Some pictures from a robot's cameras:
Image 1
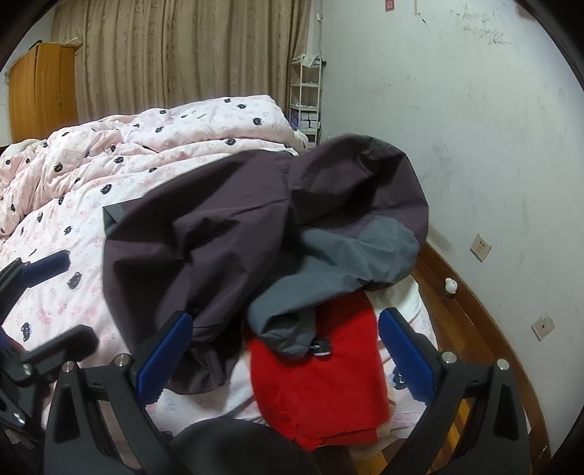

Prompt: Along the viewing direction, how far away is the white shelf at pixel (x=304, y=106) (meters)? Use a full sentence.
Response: The distance from the camera to the white shelf at pixel (x=304, y=106) comes out to 1.772 metres.

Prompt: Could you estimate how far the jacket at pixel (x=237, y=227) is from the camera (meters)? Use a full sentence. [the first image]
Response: The jacket at pixel (x=237, y=227) appears at a camera distance of 0.158 metres.

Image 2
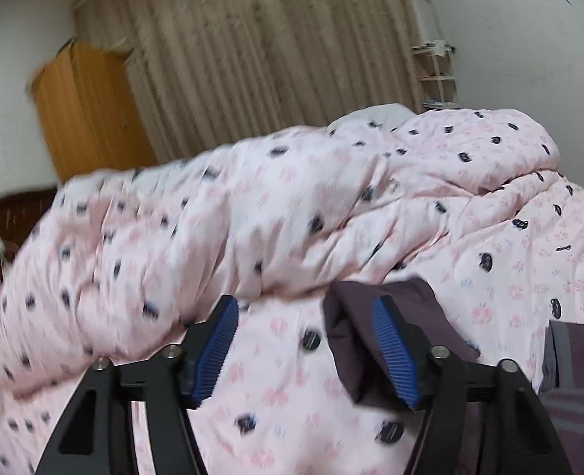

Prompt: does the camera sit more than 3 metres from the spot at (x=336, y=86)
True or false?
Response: False

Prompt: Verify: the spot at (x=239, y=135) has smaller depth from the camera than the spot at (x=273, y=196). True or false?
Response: False

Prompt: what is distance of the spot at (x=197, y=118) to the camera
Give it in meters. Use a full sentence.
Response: The camera is separated from the spot at (x=197, y=118) by 1.692 metres.

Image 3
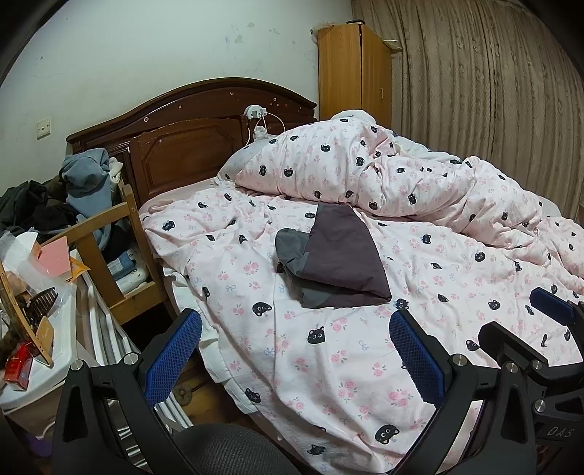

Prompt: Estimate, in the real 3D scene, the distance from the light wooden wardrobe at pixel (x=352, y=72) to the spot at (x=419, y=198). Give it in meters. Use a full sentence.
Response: The distance from the light wooden wardrobe at pixel (x=352, y=72) to the spot at (x=419, y=198) is 1.433 metres.

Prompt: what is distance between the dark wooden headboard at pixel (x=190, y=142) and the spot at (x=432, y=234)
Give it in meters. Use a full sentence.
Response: Measured point to point, the dark wooden headboard at pixel (x=190, y=142) and the spot at (x=432, y=234) are 1.167 metres apart.

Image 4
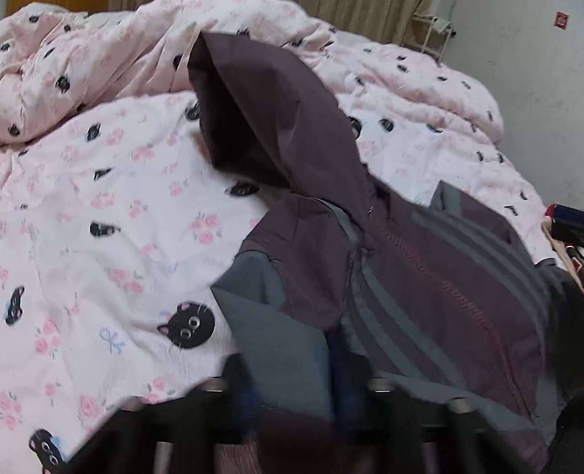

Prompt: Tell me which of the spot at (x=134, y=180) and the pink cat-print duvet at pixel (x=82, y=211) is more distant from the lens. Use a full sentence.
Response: Given the spot at (x=134, y=180) and the pink cat-print duvet at pixel (x=82, y=211), the farther one from the lens is the spot at (x=134, y=180).

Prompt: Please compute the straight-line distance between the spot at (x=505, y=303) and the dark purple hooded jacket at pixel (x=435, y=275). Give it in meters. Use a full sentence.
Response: A straight line from the spot at (x=505, y=303) to the dark purple hooded jacket at pixel (x=435, y=275) would be 0.068 metres long.

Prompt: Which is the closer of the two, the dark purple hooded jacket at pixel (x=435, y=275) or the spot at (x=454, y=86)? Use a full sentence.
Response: Of the dark purple hooded jacket at pixel (x=435, y=275) and the spot at (x=454, y=86), the shallower in depth is the dark purple hooded jacket at pixel (x=435, y=275).

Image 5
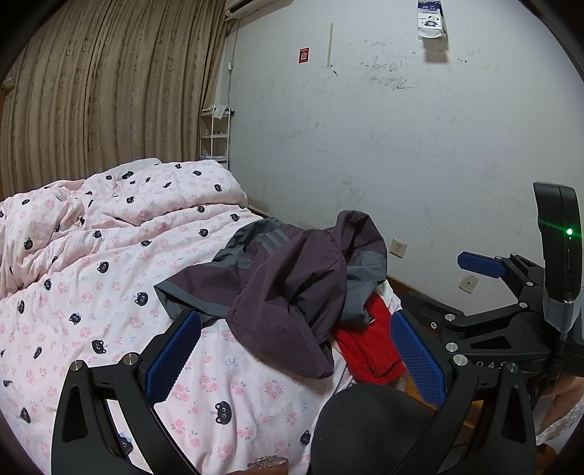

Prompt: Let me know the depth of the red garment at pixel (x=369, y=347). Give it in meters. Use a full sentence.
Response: The depth at the red garment at pixel (x=369, y=347) is 0.337 metres.

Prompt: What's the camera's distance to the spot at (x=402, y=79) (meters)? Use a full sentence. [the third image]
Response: Along the camera's viewing axis, the spot at (x=402, y=79) is 1.541 metres out.

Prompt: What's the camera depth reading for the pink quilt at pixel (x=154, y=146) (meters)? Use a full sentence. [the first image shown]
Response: The range from the camera to the pink quilt at pixel (x=154, y=146) is 0.530 metres.

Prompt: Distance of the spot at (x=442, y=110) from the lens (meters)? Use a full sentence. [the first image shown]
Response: The distance between the lens and the spot at (x=442, y=110) is 0.683 metres.

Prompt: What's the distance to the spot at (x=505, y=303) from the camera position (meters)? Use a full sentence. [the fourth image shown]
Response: The distance between the lens and the spot at (x=505, y=303) is 0.161 metres.

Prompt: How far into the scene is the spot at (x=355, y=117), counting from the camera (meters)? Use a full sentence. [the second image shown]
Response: The spot at (x=355, y=117) is at a depth of 1.084 metres.

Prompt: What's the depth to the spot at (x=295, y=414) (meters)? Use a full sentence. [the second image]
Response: Looking through the camera, the spot at (x=295, y=414) is about 0.253 metres away.

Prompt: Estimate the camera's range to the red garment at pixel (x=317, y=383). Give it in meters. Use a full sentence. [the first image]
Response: From where the picture was taken, the red garment at pixel (x=317, y=383) is about 0.169 metres away.

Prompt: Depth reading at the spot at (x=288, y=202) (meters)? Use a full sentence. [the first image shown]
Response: Along the camera's viewing axis, the spot at (x=288, y=202) is 0.169 metres out.

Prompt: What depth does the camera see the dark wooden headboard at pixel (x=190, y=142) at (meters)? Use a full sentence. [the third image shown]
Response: From the lens, the dark wooden headboard at pixel (x=190, y=142) is about 1.014 metres away.

